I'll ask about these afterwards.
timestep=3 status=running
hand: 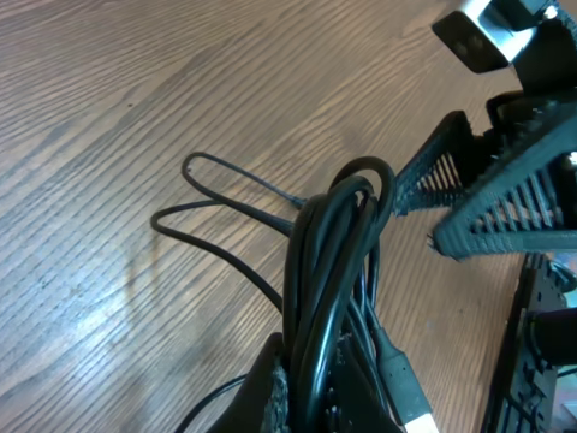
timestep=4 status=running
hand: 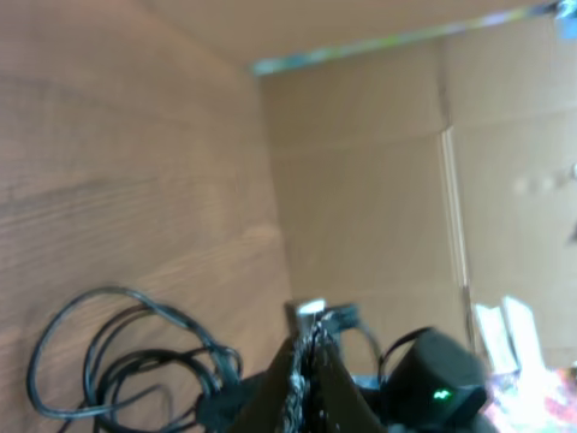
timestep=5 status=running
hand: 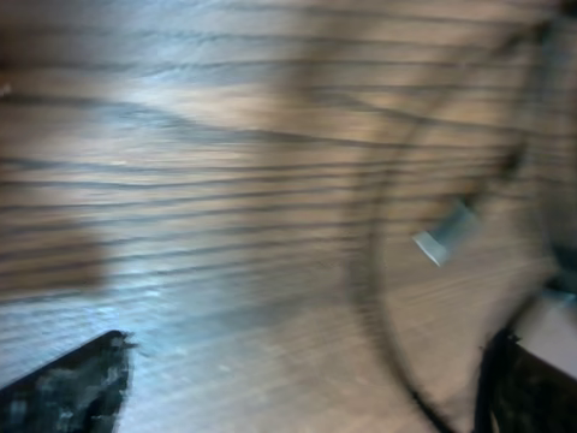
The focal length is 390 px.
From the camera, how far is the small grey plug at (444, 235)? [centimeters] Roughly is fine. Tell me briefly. 18 centimeters, roughly.
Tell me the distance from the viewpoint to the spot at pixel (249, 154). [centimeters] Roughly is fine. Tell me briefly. Looks like 12 centimeters.
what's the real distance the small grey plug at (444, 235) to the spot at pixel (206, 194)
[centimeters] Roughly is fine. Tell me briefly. Estimated: 11 centimeters.
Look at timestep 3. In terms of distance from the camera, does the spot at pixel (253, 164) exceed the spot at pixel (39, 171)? Yes
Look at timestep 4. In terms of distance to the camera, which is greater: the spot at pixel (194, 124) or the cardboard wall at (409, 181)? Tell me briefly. The more distant is the cardboard wall at (409, 181).
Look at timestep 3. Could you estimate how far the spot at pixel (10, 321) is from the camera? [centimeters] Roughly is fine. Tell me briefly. It's about 26 centimeters away.
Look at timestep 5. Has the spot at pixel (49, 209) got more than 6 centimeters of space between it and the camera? Yes
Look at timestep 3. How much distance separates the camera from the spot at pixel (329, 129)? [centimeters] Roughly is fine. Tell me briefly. Roughly 46 centimeters from the viewpoint.
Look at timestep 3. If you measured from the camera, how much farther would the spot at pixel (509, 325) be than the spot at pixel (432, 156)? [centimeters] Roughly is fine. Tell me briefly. Around 23 centimeters deeper.
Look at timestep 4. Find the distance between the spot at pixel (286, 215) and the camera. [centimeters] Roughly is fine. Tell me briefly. Roughly 103 centimeters from the viewpoint.
